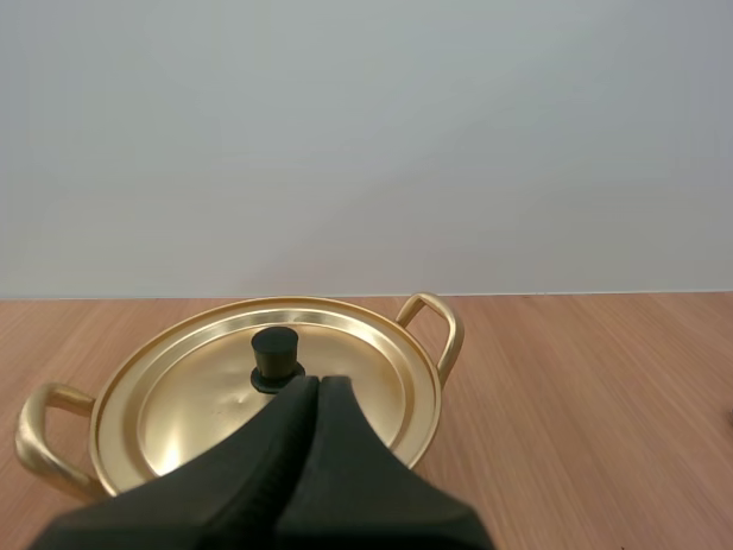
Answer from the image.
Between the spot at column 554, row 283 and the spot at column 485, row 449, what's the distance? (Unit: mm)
229 millimetres.

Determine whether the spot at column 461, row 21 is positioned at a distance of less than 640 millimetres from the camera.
Yep.

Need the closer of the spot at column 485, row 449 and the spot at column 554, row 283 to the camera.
The spot at column 485, row 449.

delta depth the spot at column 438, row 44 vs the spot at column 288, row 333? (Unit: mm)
124 millimetres.

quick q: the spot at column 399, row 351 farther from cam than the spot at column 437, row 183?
Nope.

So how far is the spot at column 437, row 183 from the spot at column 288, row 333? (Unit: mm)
230 millimetres.

